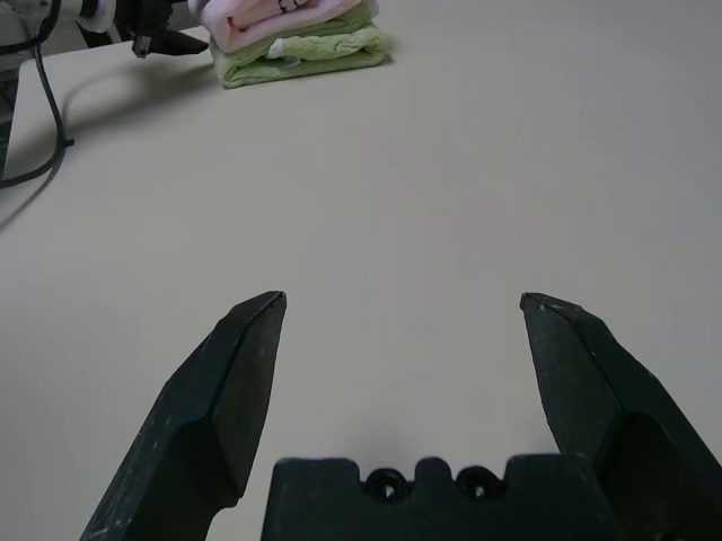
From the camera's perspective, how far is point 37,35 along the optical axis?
14.65 inches

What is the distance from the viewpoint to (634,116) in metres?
0.378

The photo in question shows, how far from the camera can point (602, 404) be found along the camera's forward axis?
0.080m

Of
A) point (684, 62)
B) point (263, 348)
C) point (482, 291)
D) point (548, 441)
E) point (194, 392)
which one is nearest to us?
point (194, 392)

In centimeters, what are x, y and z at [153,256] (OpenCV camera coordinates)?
(-12.3, -0.9, 27.1)

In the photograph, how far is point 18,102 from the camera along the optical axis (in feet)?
1.512

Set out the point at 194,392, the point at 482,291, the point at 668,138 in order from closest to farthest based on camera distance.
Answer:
1. the point at 194,392
2. the point at 482,291
3. the point at 668,138

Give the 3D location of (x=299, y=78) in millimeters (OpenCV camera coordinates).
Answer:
(-60, -208, 476)

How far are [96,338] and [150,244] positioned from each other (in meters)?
0.075

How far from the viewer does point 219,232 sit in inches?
11.18

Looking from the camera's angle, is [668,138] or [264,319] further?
[668,138]

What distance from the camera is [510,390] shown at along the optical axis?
0.192m

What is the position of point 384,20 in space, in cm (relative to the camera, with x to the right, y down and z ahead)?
(4.1, -35.2, 61.7)

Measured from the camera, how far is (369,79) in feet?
1.528

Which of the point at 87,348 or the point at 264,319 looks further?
the point at 87,348

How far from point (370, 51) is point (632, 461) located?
503 millimetres

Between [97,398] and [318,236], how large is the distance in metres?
0.143

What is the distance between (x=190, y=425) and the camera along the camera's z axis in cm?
7.4

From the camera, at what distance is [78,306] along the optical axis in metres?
0.243

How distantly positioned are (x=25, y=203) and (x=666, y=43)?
0.660 metres

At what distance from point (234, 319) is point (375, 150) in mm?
271

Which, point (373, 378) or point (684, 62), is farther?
point (684, 62)

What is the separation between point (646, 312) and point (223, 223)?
0.818 feet
